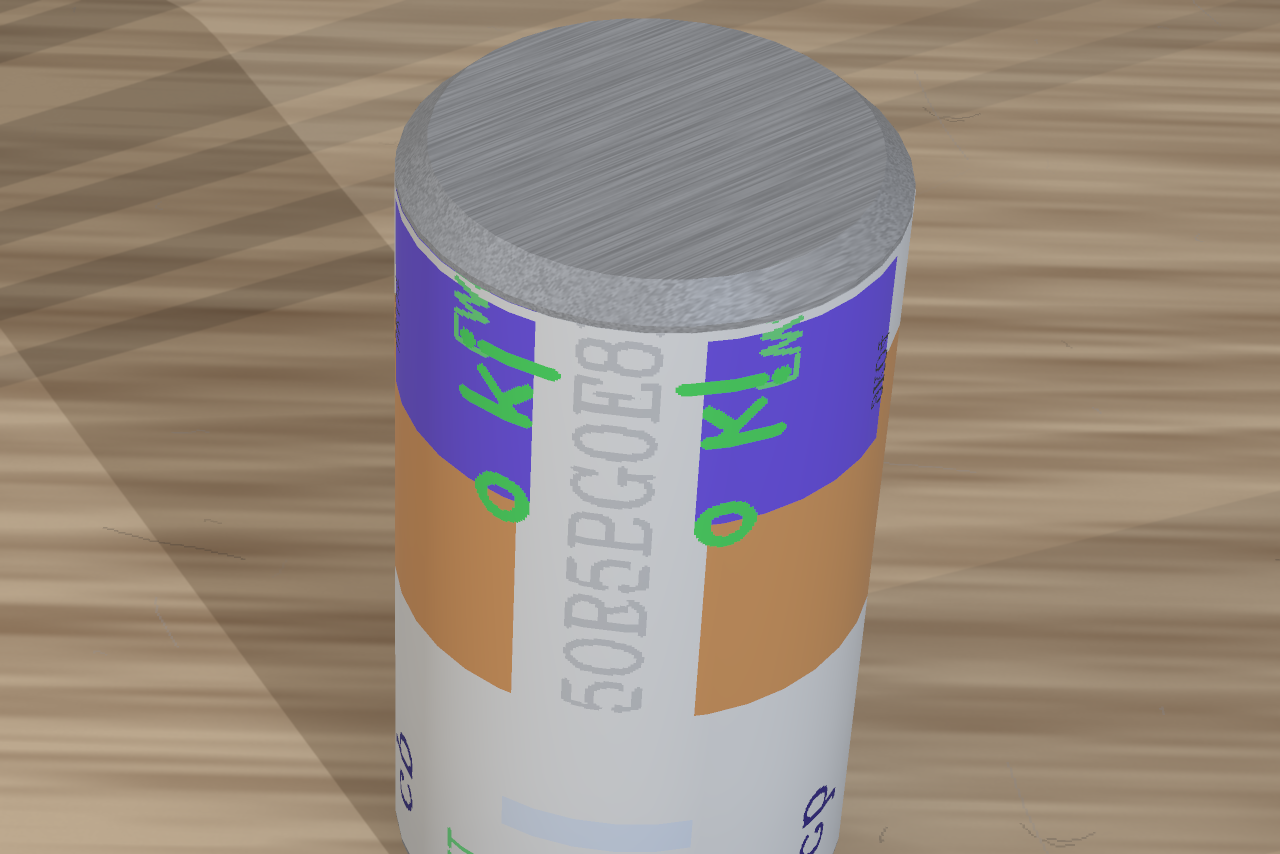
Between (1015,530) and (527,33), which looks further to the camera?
(527,33)

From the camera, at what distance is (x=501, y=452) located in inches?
16.33

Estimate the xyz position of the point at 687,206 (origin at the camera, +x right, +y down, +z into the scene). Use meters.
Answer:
(0.006, -0.027, 0.408)

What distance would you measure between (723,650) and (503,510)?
0.116 ft

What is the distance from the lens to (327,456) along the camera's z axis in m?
0.558

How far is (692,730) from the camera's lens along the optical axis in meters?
0.439

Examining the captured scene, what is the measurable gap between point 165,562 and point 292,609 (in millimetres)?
24

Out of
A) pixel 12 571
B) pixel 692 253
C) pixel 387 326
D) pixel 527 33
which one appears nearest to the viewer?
pixel 692 253

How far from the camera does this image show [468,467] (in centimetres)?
42.1

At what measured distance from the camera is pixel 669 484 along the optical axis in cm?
41.1

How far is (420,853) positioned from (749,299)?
11.8 centimetres

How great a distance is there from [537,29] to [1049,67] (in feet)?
0.335

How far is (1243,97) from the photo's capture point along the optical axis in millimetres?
656

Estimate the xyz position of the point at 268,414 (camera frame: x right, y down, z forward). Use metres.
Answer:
(-0.063, -0.002, 0.566)

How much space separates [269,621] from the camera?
1.725 ft

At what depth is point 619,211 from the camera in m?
0.407

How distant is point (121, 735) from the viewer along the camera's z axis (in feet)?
1.656

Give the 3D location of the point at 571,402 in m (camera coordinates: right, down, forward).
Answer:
(-0.008, -0.003, 0.405)

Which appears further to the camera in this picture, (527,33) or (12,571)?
(527,33)

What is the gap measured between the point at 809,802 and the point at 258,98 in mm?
232

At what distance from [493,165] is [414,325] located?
0.023m

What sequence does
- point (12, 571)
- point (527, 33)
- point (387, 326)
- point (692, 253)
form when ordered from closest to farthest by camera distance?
point (692, 253)
point (12, 571)
point (387, 326)
point (527, 33)

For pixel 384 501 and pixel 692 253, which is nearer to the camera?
pixel 692 253
